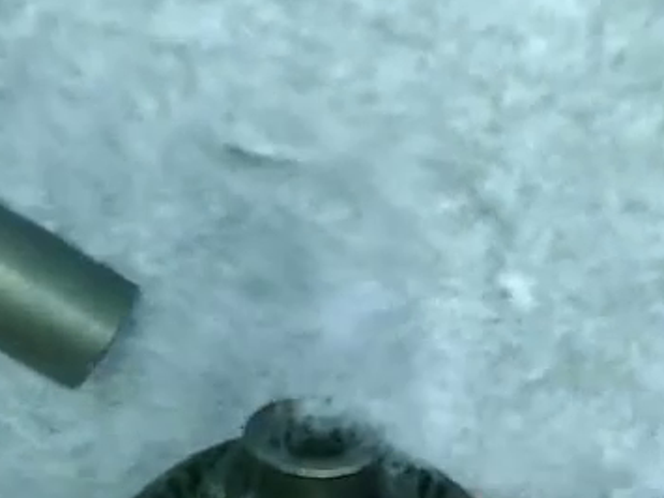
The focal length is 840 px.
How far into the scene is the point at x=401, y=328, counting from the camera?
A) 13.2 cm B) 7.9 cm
A
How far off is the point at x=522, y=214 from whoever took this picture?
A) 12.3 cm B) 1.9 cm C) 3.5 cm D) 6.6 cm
A
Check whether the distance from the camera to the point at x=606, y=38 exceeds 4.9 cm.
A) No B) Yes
B
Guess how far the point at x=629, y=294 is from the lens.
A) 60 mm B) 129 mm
B
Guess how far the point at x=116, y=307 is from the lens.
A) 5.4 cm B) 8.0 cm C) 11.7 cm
C
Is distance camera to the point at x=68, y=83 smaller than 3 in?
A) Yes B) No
B
